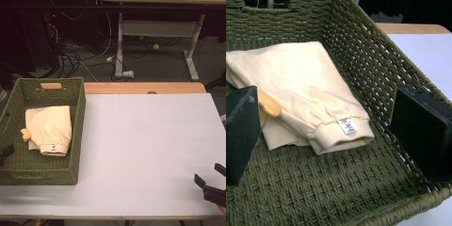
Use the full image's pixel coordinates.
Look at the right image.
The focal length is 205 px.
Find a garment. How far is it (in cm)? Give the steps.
Location: (304, 88)
Opposite edges: (265, 47), (331, 152)
Size in pixels = √((331 - 265)² + (152 - 47)²) = 124 px
Physical size ≈ 18.7 cm
Distance from the camera = focal length · physical size / size in pixels = 205 · 18.7 / 124 = 30.9 cm
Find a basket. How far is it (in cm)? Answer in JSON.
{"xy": [380, 60], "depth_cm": 29.8}
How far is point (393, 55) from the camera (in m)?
0.27
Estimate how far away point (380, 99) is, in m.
0.31
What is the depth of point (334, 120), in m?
0.26
